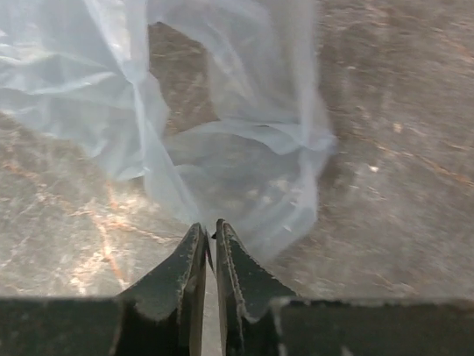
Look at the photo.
The axial distance from the jaws to the trash bag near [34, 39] is 11.7 cm.
Measured against the claw, the trash bag lies left.
